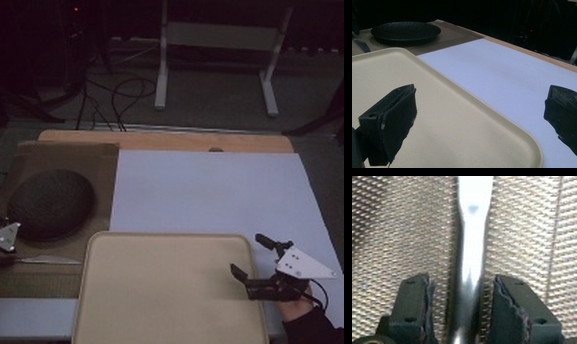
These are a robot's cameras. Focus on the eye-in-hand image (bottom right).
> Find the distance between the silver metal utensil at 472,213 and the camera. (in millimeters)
111mm
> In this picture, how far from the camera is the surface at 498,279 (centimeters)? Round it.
11cm
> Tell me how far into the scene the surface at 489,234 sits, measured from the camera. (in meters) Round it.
0.11m
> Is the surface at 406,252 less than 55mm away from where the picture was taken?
no
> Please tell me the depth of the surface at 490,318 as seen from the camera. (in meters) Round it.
0.11m
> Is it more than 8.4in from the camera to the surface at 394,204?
no
